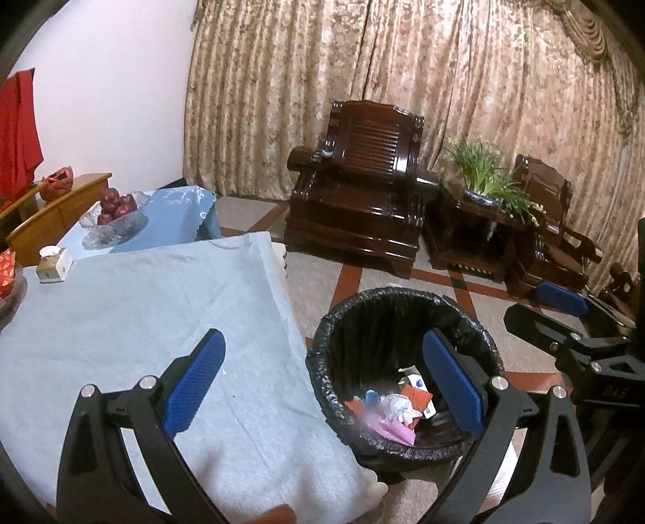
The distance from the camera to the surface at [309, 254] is 1.54 m.
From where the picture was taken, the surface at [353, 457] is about 0.24 m away.
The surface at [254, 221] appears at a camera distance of 1.84 m.
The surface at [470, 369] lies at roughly 0.08 m from the camera.
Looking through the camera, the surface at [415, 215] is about 1.29 m away.
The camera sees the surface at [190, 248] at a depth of 0.53 m.
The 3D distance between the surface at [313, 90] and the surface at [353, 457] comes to 2.21 m.
